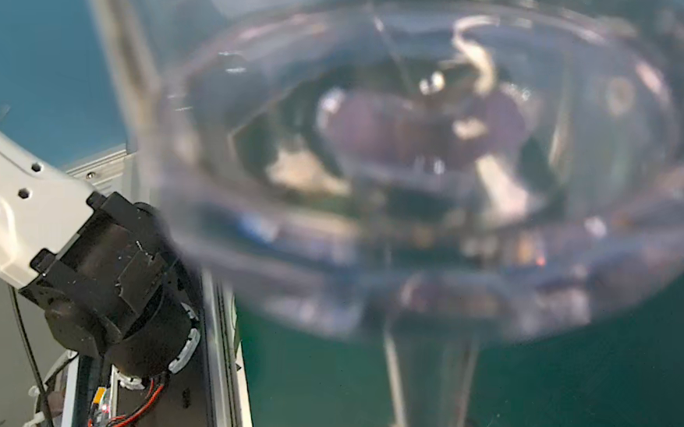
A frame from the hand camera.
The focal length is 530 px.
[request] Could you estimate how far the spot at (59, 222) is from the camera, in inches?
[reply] 14.7
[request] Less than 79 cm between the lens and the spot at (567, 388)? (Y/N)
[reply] Y
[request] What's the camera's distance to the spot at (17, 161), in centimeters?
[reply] 36.4
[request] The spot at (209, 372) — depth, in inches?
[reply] 18.3
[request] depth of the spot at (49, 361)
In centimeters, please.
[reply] 52.2
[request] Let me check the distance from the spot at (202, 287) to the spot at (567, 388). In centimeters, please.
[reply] 33.1
